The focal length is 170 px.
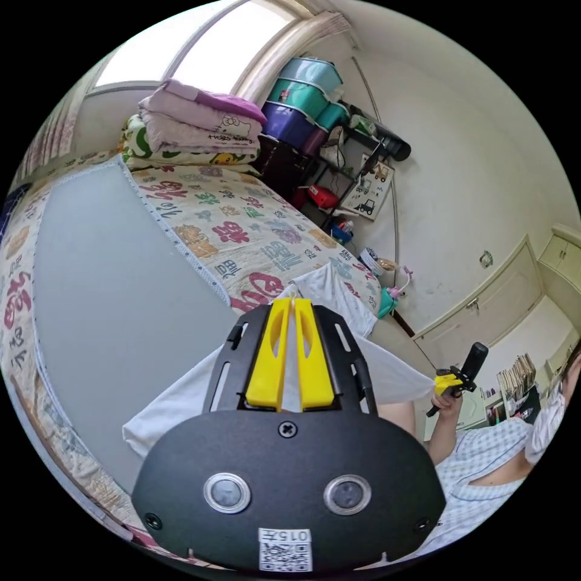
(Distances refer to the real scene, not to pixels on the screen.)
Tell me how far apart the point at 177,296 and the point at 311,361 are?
392 millimetres

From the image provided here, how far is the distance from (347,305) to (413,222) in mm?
1753

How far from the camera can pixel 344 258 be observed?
3.331 feet

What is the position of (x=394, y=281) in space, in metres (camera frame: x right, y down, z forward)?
(1.313, -0.189, 1.941)

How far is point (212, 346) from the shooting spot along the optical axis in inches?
13.02

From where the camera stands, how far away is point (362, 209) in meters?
1.752

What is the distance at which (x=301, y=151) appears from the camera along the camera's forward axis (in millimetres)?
1402

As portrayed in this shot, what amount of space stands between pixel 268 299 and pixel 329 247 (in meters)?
0.654

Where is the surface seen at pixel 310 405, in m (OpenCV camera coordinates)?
(0.007, 0.044, 0.060)

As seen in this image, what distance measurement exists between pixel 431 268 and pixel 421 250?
0.261m

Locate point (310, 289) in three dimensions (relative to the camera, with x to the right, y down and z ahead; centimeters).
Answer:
(6.9, -2.3, 61.7)

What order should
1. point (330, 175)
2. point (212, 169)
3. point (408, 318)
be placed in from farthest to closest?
point (408, 318) > point (330, 175) > point (212, 169)

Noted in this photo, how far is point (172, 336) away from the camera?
295 millimetres

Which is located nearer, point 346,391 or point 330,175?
point 346,391

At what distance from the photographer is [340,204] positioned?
1686 millimetres

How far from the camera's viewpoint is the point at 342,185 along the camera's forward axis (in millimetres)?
1800

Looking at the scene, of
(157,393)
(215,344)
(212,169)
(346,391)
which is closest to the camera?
(346,391)

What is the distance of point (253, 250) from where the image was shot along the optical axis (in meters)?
0.615

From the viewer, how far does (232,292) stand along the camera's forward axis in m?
0.457

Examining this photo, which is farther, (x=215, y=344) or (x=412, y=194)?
(x=412, y=194)

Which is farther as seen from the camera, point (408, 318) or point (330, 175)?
point (408, 318)

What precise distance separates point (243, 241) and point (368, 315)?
2.065ft

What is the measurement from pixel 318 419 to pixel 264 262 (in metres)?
0.593
